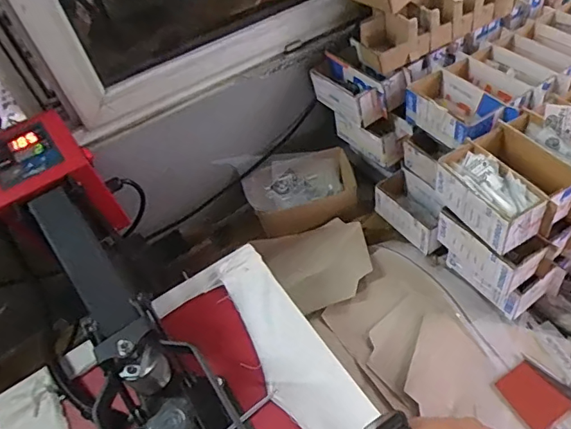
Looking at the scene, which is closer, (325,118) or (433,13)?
(433,13)

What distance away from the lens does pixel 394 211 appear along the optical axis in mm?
897

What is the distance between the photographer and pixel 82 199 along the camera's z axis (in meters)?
0.70

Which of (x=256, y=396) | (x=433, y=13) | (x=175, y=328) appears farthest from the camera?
(x=433, y=13)

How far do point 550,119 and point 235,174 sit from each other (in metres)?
0.62

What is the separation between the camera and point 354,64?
3.284ft

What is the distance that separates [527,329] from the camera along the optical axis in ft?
2.48

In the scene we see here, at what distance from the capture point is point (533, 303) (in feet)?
2.53

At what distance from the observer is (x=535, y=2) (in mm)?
982

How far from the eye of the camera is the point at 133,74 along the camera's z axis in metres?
0.84

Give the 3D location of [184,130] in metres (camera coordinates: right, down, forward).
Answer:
(-0.187, -0.158, 0.924)

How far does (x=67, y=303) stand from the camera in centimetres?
96.8

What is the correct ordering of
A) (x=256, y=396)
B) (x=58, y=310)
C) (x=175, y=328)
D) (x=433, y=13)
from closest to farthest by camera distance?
(x=256, y=396)
(x=175, y=328)
(x=433, y=13)
(x=58, y=310)

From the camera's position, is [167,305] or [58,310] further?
[58,310]

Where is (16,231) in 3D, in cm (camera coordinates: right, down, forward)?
(-36.2, 2.3, 69.8)

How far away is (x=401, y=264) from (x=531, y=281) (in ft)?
0.75

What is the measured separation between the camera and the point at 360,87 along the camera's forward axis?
0.92 meters

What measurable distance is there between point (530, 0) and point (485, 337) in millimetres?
738

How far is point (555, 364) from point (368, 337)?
11.78 inches

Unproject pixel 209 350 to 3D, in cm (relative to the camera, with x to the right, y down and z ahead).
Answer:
(-10.1, 18.5, 67.0)

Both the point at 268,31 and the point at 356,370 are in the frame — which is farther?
the point at 268,31

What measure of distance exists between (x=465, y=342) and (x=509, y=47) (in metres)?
0.58

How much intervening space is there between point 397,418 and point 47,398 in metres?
0.51
